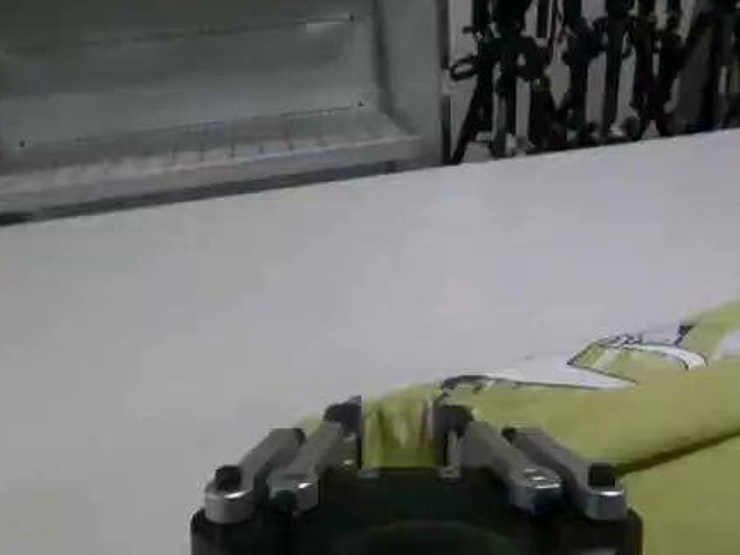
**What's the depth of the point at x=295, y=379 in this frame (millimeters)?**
312mm.

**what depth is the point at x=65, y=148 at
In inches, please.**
Roughly 48.7in.

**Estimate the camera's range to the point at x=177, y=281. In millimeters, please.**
It's 437mm away.

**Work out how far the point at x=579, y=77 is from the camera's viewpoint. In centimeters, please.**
Close to 122.5cm.

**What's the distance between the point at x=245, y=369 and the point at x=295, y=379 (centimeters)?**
I get 3.3cm.

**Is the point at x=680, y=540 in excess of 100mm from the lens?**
yes

